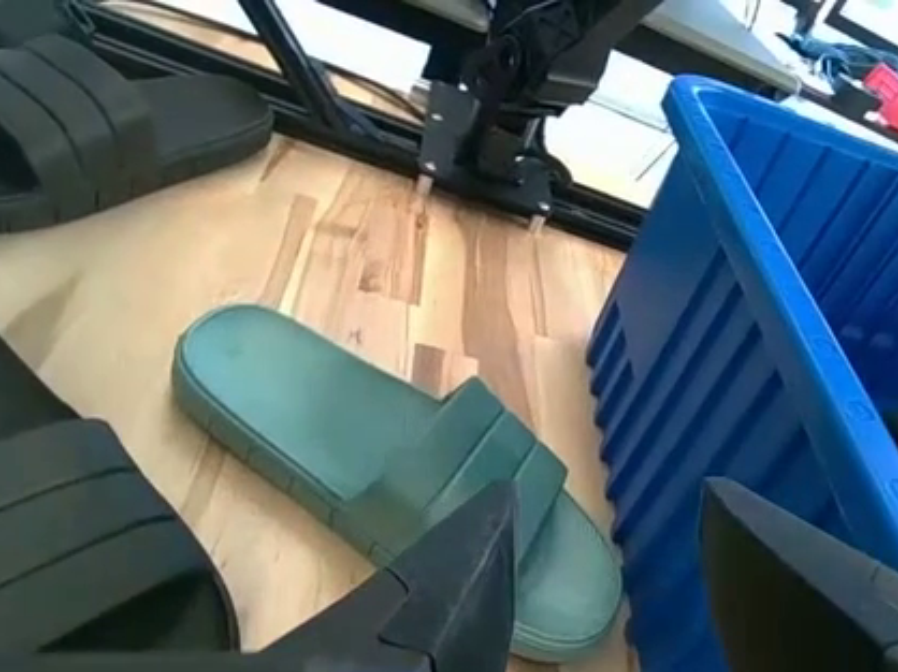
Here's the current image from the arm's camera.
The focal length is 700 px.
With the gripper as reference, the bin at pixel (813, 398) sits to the right.
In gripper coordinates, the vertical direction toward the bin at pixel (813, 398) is down.
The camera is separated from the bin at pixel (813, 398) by 221 mm.
